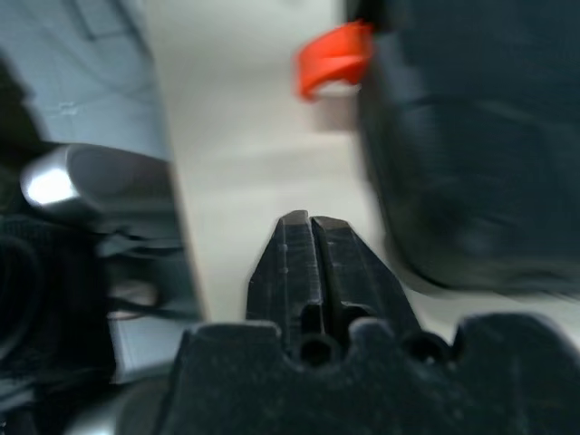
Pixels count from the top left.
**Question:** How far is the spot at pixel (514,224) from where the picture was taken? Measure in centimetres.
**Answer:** The depth is 12.9 centimetres.

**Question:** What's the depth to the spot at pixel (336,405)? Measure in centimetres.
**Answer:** Close to 4.9 centimetres.

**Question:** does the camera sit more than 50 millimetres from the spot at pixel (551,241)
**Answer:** yes

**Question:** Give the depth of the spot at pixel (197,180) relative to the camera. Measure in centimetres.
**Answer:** Roughly 19.6 centimetres from the viewpoint.

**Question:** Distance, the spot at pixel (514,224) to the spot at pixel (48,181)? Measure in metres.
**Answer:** Close to 0.373 metres.

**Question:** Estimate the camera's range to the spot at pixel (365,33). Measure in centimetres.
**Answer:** Its depth is about 18.0 centimetres.

